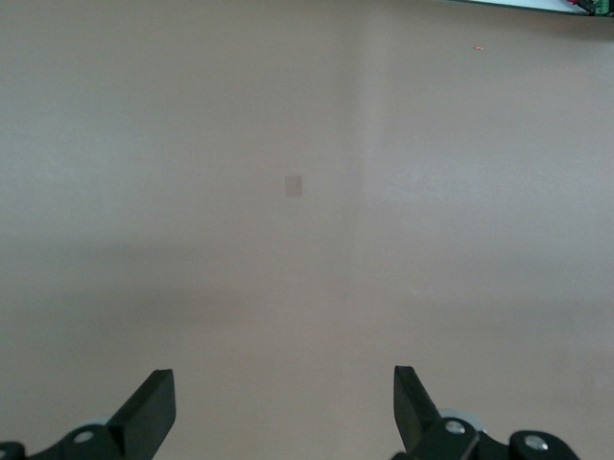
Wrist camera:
Query: Give me the range from the camera to the surface at x=63, y=72. (in inches) Just the number.
Result: 19.8
Query: Checking: how far is the surface at x=547, y=25 from my camera right now in inches? Just the number.
Result: 21.6
Query: quick q: the surface at x=583, y=432 under 20 in from the cam?
Result: No.
Query: Distance, the surface at x=427, y=379 to the surface at x=319, y=282 in inches? Just the number.
Result: 9.1
